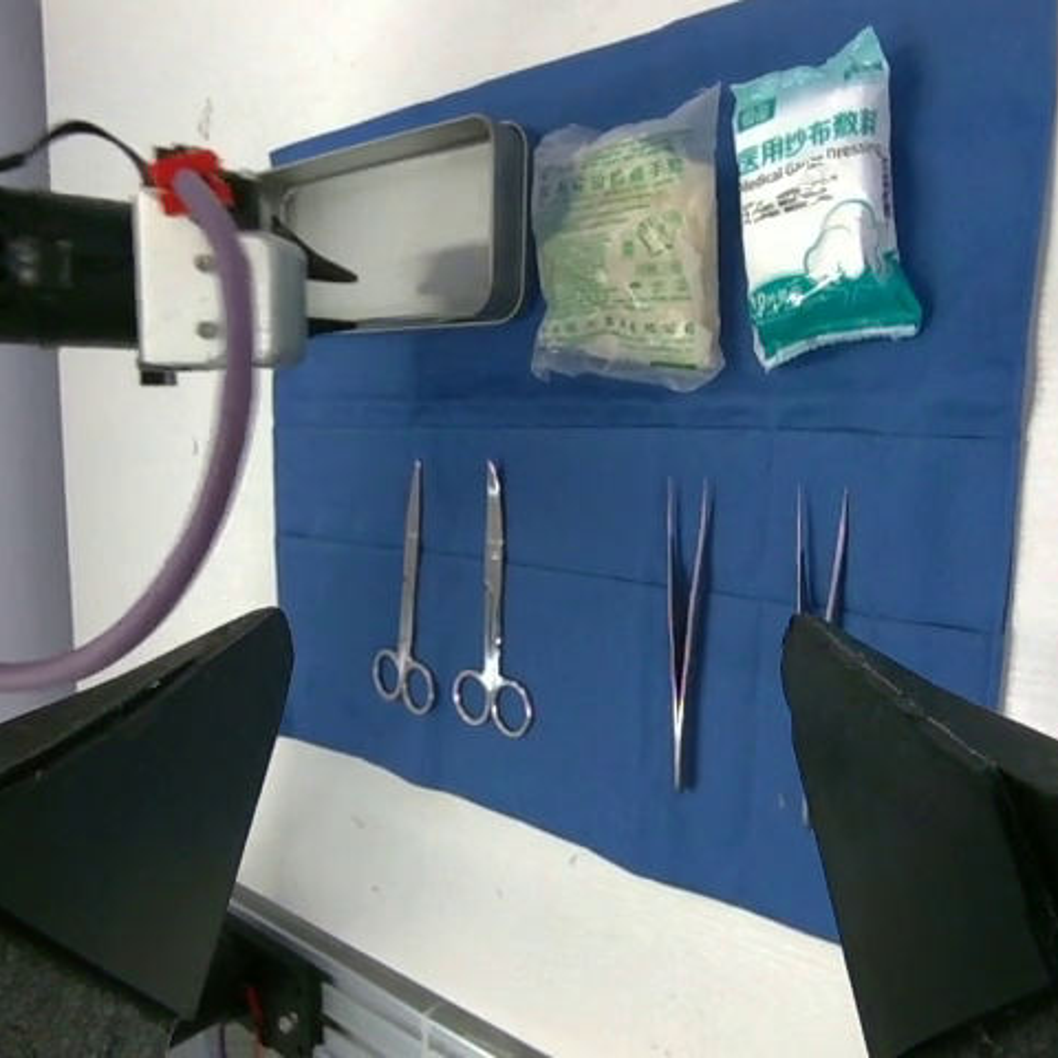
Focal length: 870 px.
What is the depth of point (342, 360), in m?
0.49
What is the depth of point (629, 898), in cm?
39.6
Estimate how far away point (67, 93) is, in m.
0.69
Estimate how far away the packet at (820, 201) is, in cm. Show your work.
Actual size ≈ 9.6 cm
Edge pixels: (801, 68), (840, 341)
Size in the image = √((840 - 801)² + (341 - 68)²) = 276 px
Distance = focal length · actual size / size in the image = 870 · 9.6 / 276 = 30.3 cm
